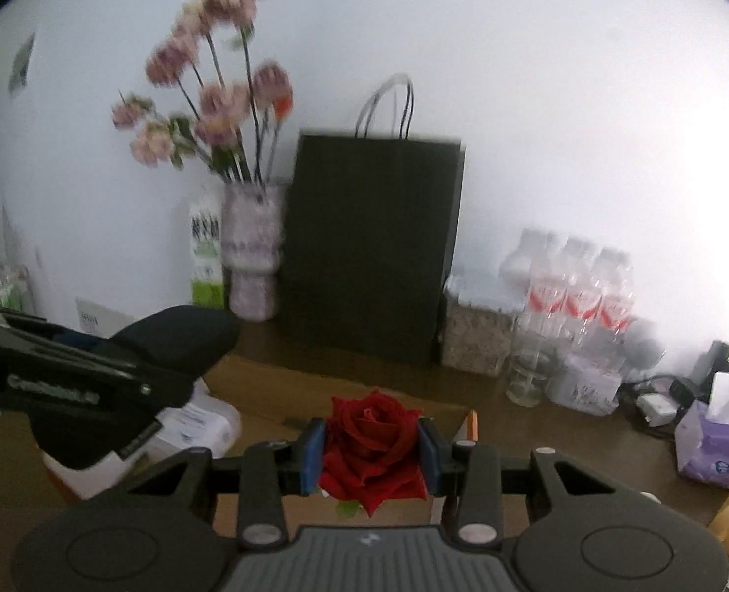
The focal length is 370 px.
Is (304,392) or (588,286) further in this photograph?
(588,286)

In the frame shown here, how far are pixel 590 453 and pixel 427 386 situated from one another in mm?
242

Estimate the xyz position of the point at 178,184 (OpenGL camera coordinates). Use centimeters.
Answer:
(-43.0, 27.1, -75.3)

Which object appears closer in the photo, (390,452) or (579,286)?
(390,452)

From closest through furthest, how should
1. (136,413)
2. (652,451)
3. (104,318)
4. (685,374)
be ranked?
(136,413), (652,451), (685,374), (104,318)

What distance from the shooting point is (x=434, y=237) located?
19.03 inches

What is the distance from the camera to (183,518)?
5.1 cm

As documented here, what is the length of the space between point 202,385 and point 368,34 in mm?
617

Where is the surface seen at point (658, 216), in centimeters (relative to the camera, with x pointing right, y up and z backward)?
(48.2, 15.0, -45.3)

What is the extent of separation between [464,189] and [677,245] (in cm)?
39.1

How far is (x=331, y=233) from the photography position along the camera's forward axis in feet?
1.78

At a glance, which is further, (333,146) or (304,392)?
(333,146)

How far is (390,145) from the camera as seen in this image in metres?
0.48

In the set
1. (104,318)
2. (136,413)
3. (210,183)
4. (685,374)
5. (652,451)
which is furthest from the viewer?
(104,318)

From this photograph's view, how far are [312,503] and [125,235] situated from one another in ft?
3.04

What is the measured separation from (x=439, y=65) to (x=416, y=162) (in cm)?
21.4

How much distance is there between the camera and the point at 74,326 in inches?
43.52

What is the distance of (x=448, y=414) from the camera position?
12.98 inches

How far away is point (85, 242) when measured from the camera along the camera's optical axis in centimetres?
94.3

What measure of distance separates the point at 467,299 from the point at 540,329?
0.13 meters

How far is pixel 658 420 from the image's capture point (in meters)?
0.40

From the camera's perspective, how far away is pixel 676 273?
0.46 meters

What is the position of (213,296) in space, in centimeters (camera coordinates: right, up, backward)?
(-29.4, 0.5, -67.7)
